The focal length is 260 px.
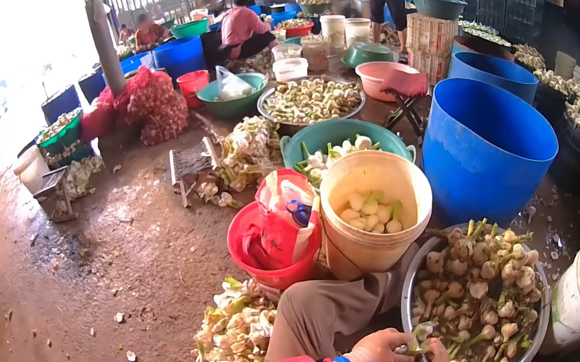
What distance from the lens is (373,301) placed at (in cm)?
59.6

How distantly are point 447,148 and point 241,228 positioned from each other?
75.8cm

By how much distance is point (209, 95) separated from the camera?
1.912m

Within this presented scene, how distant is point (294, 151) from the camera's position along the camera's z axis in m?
1.178

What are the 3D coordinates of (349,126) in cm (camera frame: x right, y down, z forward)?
(30.0, -27.1, 126.4)

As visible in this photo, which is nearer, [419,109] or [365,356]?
[365,356]

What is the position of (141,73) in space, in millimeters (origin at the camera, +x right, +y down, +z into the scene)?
(-1004, -706, 1436)

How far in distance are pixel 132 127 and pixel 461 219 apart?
6.882 feet

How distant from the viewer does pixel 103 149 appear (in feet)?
5.781

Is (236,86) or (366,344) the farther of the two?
(236,86)

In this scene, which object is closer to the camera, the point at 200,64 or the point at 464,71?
the point at 464,71

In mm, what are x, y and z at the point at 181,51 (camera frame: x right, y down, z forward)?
(-1152, -1348, 2325)

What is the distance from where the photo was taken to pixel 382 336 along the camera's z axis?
39.6 cm

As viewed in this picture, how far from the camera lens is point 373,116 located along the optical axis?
1.785m

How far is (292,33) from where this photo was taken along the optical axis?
2.971 meters

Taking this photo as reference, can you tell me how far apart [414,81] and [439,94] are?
432 millimetres

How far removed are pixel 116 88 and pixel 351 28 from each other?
2408 millimetres

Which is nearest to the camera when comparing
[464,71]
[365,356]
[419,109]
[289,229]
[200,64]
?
[365,356]

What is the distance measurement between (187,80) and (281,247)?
6.248ft

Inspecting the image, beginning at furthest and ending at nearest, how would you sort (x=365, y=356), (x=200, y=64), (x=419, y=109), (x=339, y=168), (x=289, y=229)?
(x=200, y=64) > (x=419, y=109) > (x=339, y=168) > (x=289, y=229) > (x=365, y=356)

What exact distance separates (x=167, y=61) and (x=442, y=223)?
2.765 m

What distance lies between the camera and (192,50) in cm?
239.8

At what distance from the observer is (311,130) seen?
1.267 meters
